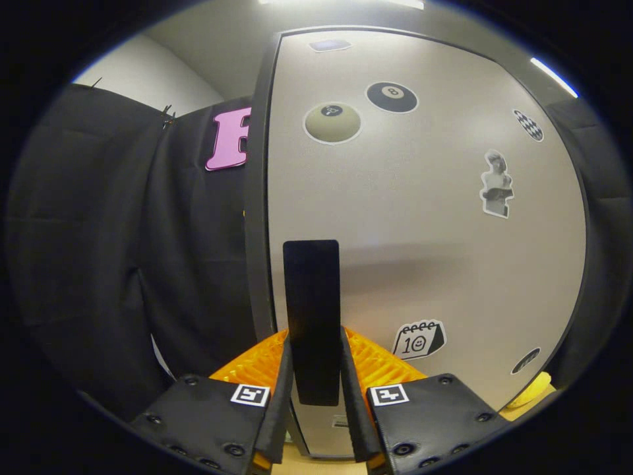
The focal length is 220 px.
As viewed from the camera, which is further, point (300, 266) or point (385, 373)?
point (300, 266)

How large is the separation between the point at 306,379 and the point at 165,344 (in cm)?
91.5

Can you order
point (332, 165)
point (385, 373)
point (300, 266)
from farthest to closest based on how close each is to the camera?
point (332, 165) → point (300, 266) → point (385, 373)

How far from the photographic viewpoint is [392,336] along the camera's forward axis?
0.434 feet

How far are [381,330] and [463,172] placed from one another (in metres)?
0.146

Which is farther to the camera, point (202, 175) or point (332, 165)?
point (202, 175)

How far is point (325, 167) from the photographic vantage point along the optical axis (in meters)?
0.142

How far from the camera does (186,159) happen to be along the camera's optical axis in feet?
2.276

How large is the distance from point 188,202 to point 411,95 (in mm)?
765

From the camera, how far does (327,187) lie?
5.56 inches

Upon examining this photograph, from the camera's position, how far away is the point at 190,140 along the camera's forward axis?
0.700 meters

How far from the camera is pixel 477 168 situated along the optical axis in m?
0.122

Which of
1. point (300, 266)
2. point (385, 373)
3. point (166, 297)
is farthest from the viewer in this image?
point (166, 297)

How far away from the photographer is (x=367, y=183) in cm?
13.6

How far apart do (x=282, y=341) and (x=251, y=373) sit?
0.041 m

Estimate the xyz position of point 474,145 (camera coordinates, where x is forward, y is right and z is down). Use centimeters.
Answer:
(12.1, 12.8, -8.6)

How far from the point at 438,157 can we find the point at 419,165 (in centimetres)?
1.9

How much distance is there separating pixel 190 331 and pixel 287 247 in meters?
0.799

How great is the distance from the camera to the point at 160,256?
634 mm

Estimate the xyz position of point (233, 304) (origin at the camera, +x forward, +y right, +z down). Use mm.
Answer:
(635, -277, 252)

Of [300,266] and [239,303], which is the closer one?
[300,266]

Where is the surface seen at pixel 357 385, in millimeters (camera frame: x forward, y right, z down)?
(69, 18, 72)

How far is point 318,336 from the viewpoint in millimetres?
115
